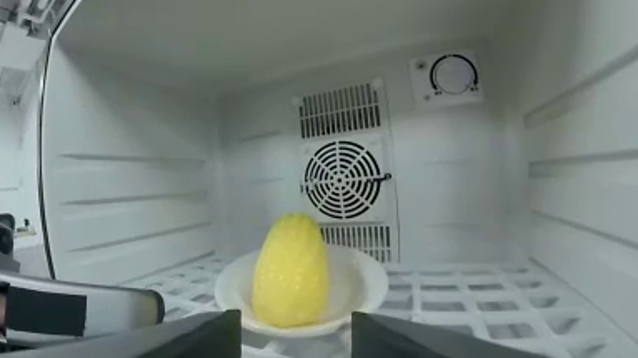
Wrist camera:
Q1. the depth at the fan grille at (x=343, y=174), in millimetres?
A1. 254 millimetres

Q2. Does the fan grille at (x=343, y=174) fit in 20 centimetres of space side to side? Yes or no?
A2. yes

